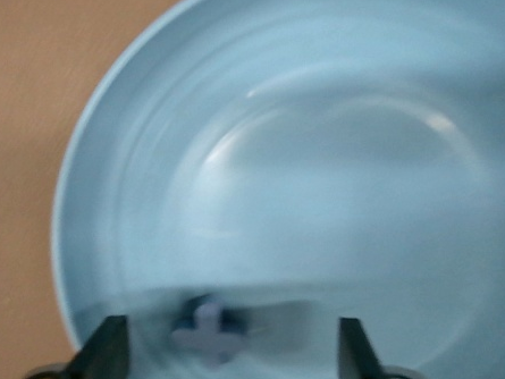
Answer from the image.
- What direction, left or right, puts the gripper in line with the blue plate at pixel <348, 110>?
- Hmm, right.
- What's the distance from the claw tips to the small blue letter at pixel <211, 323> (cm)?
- Around 1.2 centimetres, I'd say.
